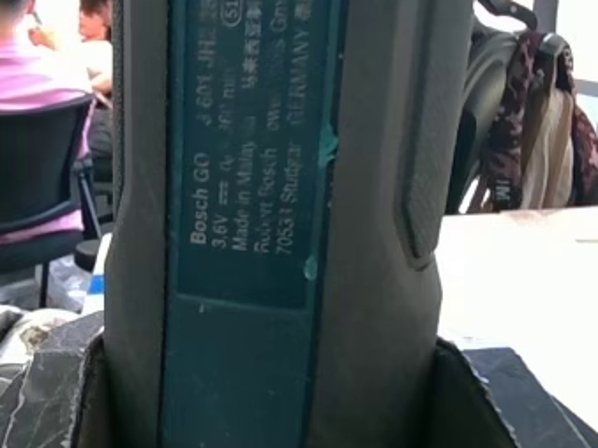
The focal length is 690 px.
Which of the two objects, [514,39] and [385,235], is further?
[514,39]

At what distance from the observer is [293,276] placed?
6.6 centimetres

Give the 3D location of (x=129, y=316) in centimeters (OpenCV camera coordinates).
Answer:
(-1.8, 1.0, 7.1)

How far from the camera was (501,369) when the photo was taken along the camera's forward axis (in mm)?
75

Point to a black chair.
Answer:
(7,170)

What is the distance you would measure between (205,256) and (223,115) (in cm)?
1.4

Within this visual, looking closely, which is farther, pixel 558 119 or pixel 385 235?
pixel 558 119

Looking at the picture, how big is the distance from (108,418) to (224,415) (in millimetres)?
15

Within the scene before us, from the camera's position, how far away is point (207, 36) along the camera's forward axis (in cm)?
6.1

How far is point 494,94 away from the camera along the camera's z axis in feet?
3.055

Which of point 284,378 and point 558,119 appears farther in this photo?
point 558,119

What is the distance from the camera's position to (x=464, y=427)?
0.242 feet

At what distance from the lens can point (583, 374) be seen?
44.0 cm

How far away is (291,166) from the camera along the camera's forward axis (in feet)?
0.207

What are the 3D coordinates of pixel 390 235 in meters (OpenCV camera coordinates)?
(0.008, 0.001, 0.067)

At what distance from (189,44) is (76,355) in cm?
3.6

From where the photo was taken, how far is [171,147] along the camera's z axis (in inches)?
2.52
